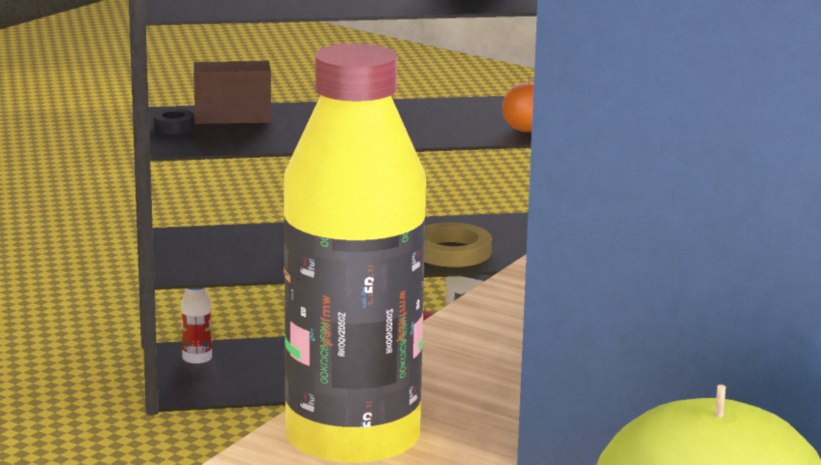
40 cm: is the bottle at (x=353, y=265) farther than that from the camera?
A) No
B) Yes
-> B
The spot at (x=477, y=50) vs the spot at (x=676, y=87): how much deeper into the scene is the first?
A) 44.3 cm
B) 90.4 cm
C) 376.8 cm
D) 184.6 cm
-> C
What's the camera depth reading for the spot at (x=652, y=44)?
A) 93.0 cm
B) 65.2 cm
-> B
How far back from the lens is the spot at (x=23, y=168)?
A) 367.0 cm
B) 204.3 cm
C) 659.3 cm
-> A
Depth reading at the spot at (x=76, y=356)?
A) 677.4 cm
B) 290.3 cm
C) 443.4 cm
D) 190.0 cm
-> B
Estimate how far the spot at (x=334, y=112) lies from the bottle at (x=353, y=265) in the physical scene.
A) 2.9 cm
B) 5.6 cm
C) 10.8 cm
-> B
